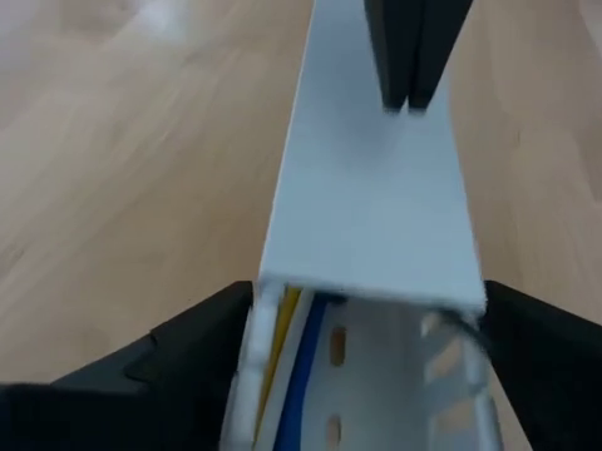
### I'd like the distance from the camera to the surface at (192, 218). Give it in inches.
~6.2in

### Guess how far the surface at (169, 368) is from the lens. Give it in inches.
~2.5in

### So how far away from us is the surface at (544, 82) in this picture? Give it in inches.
~10.1in

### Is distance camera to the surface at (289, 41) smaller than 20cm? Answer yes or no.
No

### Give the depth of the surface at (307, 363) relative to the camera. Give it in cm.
~12.9cm

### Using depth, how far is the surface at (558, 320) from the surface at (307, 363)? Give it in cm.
~7.6cm

